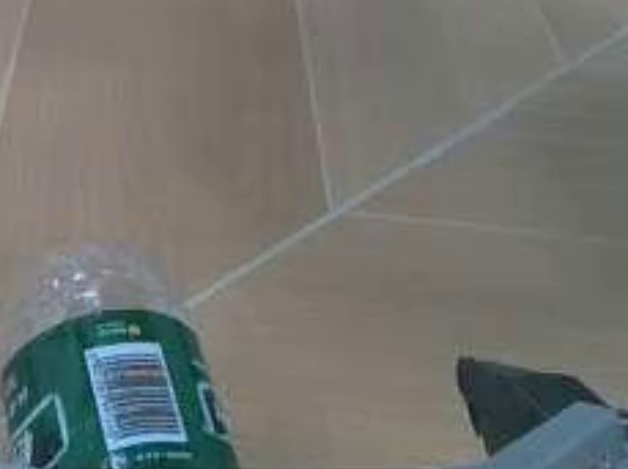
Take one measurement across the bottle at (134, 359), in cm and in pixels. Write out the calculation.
Real size ~ 5.5 cm
Endpoints: (6, 359), (204, 359)
Size in pixels = 204 - 6 = 198 px
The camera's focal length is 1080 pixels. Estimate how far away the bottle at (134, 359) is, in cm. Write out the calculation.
Depth = focal length * real size / size in pixels = 1080 * 5.5 / 198 = 30.0 cm
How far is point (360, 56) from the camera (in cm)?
54.0
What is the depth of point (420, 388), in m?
0.37
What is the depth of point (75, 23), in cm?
52.9
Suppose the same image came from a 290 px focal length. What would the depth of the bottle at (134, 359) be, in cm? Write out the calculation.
Depth = focal length * real size / size in pixels = 290 * 5.5 / 198 = 8.1 cm
